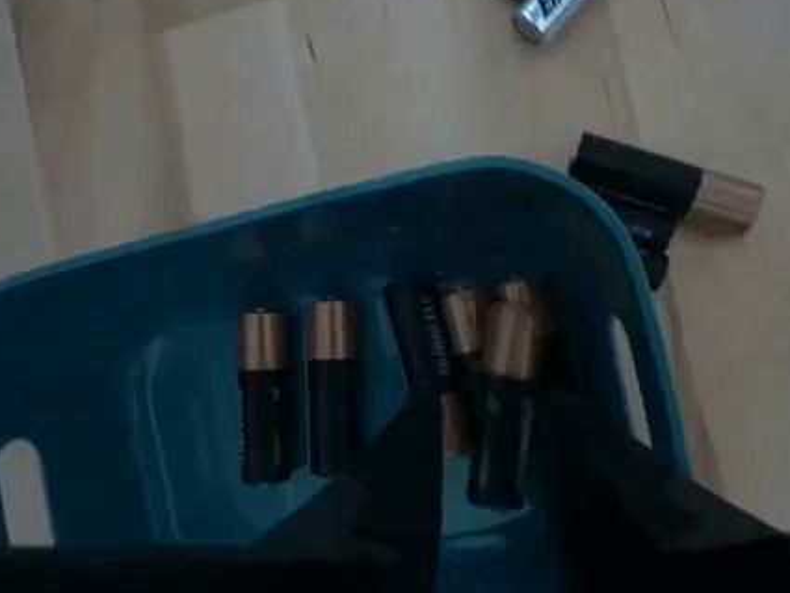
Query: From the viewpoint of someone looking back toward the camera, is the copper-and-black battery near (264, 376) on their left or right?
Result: right
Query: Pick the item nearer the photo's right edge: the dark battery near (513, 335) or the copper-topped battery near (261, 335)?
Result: the dark battery
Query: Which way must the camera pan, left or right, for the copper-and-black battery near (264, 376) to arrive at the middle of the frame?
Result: left
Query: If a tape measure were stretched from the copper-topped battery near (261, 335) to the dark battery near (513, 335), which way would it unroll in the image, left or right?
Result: right
